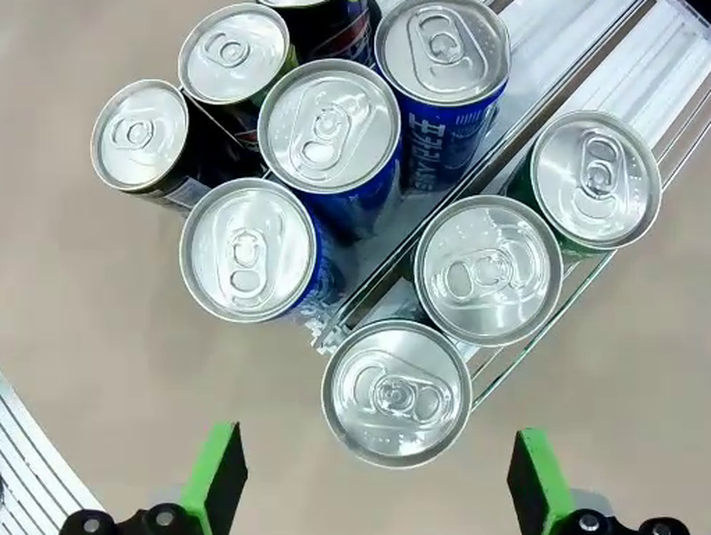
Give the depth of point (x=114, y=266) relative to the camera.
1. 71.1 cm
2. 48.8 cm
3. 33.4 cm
3
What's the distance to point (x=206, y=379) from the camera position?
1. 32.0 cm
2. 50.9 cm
1
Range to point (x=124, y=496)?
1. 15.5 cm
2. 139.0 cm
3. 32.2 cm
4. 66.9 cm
3
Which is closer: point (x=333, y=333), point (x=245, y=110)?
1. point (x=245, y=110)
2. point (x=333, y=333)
1
